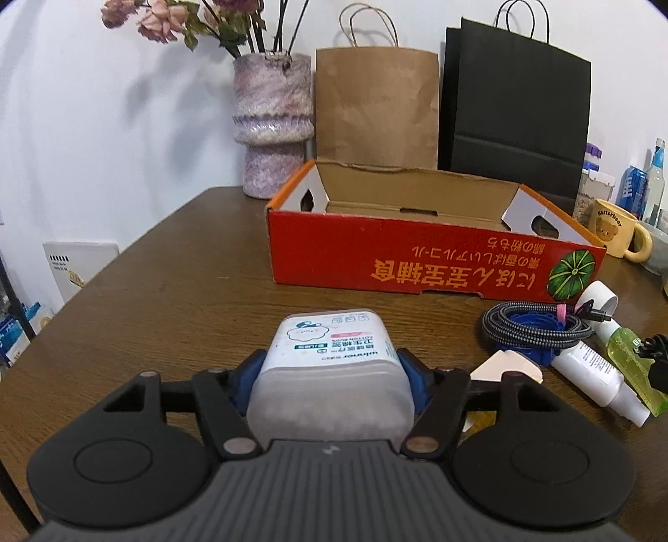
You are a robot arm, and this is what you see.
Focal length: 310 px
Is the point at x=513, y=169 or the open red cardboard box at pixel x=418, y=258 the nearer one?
The open red cardboard box at pixel x=418, y=258, by the look of it.

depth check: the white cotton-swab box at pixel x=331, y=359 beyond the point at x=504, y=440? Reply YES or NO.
YES

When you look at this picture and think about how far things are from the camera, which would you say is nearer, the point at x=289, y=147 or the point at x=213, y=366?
Should be the point at x=213, y=366.

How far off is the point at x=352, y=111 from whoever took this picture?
Estimated at 451mm.

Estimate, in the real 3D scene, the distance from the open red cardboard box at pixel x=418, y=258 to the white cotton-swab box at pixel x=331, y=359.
They're about 161mm apart.

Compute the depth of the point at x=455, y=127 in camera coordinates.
399mm from the camera.

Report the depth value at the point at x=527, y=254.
About 230mm from the camera.

